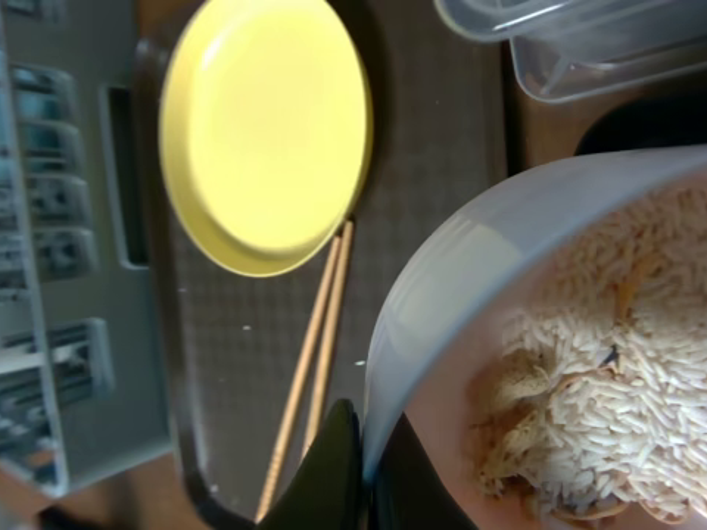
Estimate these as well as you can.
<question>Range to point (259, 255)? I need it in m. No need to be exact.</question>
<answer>Roughly 0.33 metres.</answer>
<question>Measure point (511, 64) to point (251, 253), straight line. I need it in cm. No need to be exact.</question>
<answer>21 centimetres or so.</answer>
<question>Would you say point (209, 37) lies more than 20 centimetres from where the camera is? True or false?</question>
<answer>true</answer>
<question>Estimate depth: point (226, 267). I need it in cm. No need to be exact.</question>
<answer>Roughly 33 centimetres.</answer>
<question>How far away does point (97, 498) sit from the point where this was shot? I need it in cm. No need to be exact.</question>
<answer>It's 55 centimetres away.</answer>
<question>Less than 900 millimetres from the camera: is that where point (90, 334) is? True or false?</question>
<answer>true</answer>
